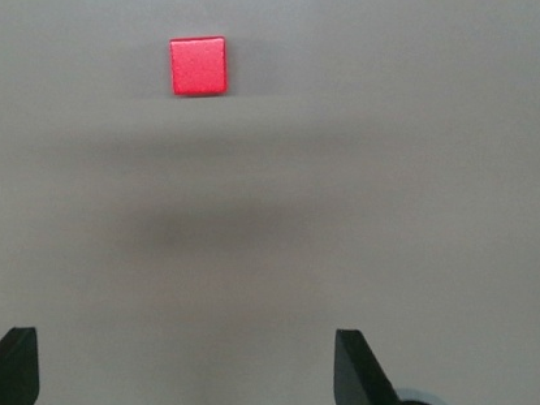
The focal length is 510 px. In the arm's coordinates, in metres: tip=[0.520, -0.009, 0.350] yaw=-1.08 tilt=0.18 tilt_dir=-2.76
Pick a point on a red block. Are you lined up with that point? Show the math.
Red block: pixel (197, 59)
Where the gripper would land: (215, 120)
Offset right in the picture ≈ -0.013 m
Offset up in the picture ≈ 0.064 m
Picture right, in the arm's axes = (cos(yaw), sin(yaw)) = (cos(-1.08), sin(-1.08)) = (0.471, -0.882)
Picture up, in the arm's axes = (-sin(yaw), cos(yaw)) = (0.882, 0.471)
Move = offset right × picture right + offset up × picture up = -0.013 × (0.471, -0.882) + 0.064 × (0.882, 0.471) = (0.050, 0.042) m
New position = tip + move = (0.520, -0.009) + (0.050, 0.042) = (0.570, 0.033) m
Distance to move = √(0.050² + 0.042²) = 0.065 m
Lined up (within 0.02 m)? 0.065 ≥ 0.02, so no
